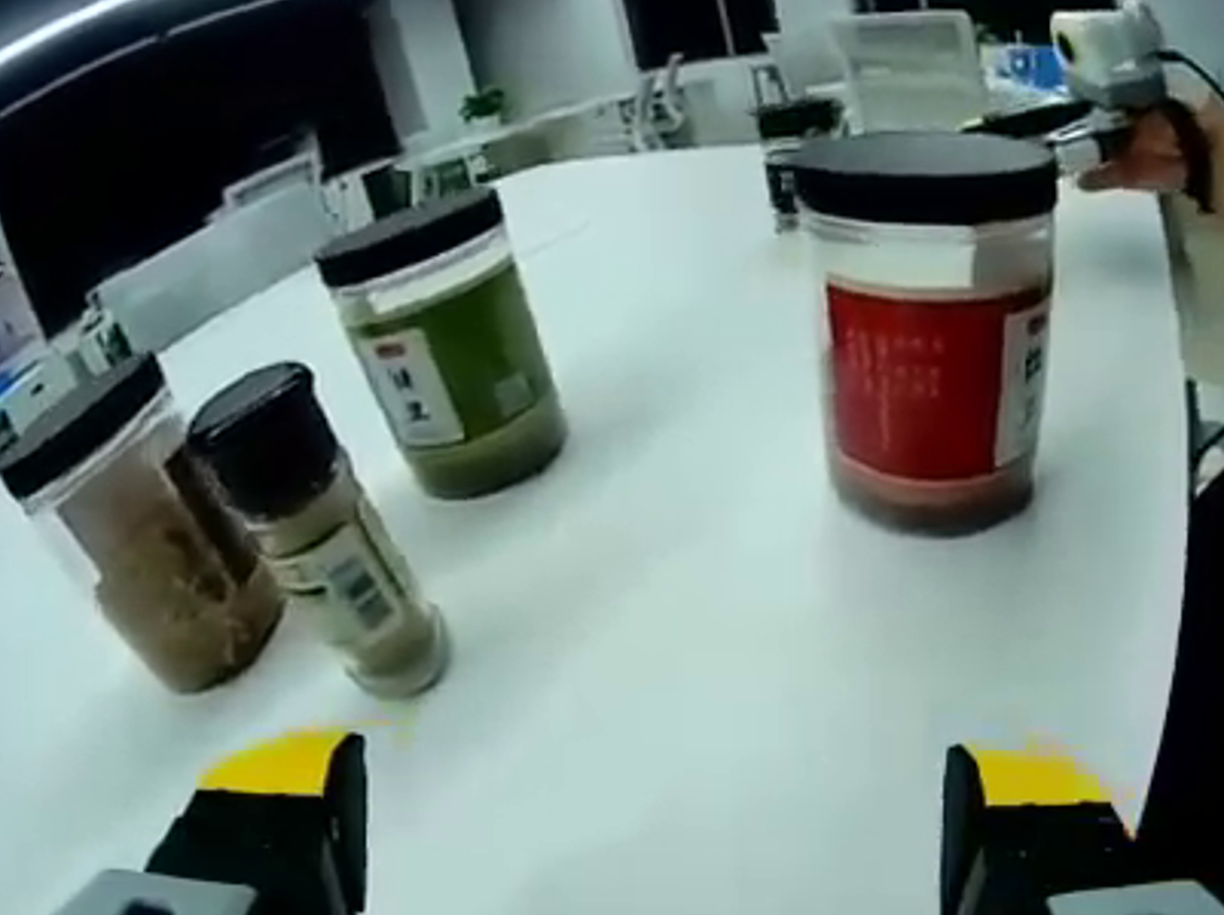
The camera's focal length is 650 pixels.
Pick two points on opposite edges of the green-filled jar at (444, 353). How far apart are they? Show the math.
Physical size ≈ 7.3 cm
Edge pixels: (370, 383), (532, 318)
Size in the image = sqrt((532 - 370)^2 + (383 - 318)^2) = 175 px
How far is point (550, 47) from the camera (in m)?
4.984
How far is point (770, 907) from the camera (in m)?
0.119
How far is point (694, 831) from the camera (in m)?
0.140
